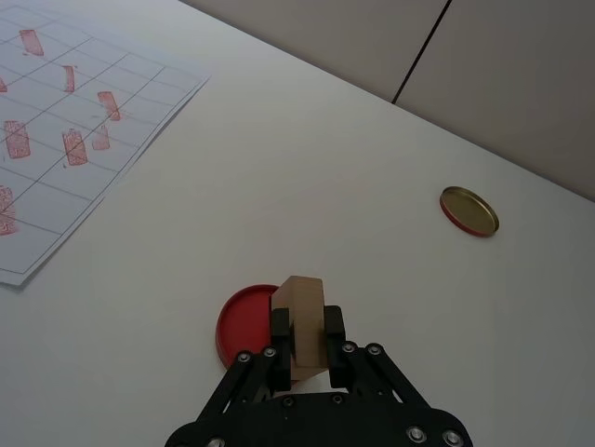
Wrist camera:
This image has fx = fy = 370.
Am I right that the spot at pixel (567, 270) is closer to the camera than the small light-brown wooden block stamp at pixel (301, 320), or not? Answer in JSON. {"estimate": false}
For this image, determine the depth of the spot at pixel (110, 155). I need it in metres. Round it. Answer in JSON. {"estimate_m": 0.28}
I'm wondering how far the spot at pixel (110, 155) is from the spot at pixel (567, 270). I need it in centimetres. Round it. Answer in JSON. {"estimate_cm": 43}
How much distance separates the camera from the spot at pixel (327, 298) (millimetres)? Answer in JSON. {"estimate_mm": 256}
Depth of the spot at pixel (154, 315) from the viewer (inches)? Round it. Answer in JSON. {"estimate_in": 8}
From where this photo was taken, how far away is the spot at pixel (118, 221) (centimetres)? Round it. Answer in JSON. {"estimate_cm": 24}
